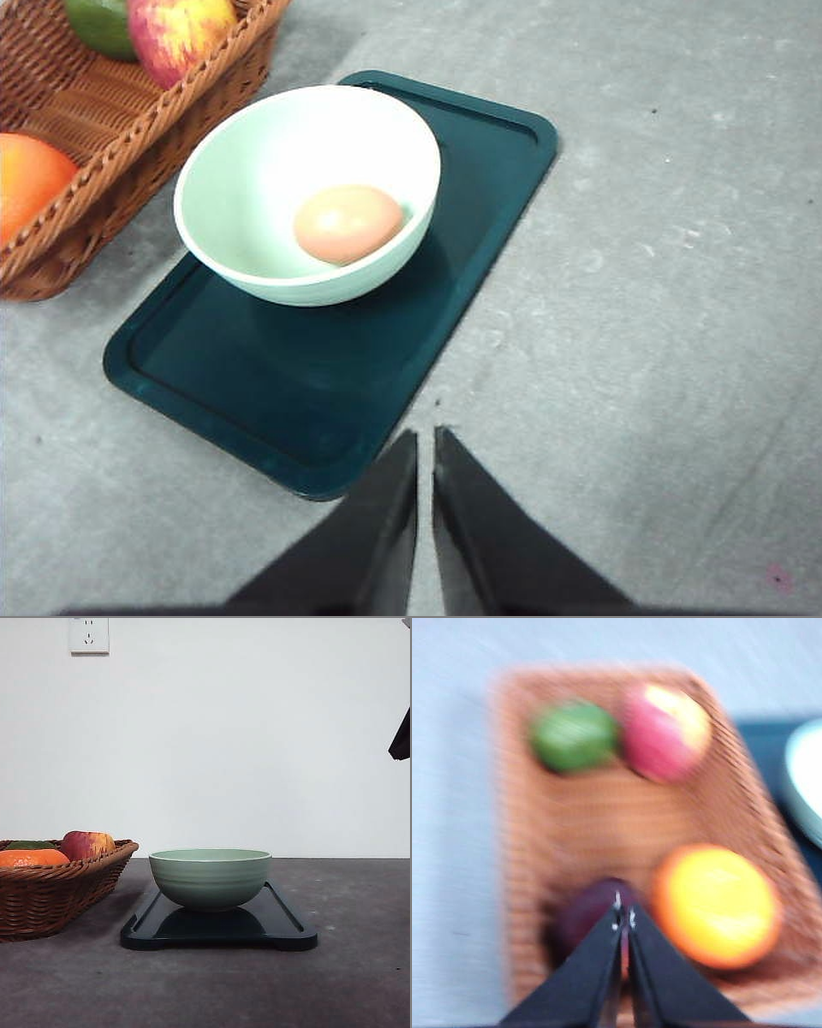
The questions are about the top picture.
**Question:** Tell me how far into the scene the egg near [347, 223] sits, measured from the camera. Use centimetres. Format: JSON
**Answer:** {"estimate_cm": 30.0}

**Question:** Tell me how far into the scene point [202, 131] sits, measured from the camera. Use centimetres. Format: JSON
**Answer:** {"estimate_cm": 39.4}

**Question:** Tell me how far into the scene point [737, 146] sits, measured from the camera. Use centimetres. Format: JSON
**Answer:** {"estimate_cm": 35.2}

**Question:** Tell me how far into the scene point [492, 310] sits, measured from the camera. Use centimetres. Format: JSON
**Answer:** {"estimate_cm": 31.4}

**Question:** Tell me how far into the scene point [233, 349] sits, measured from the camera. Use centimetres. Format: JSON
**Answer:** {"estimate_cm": 31.8}

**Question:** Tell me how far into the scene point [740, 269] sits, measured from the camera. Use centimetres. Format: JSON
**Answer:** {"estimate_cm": 30.9}

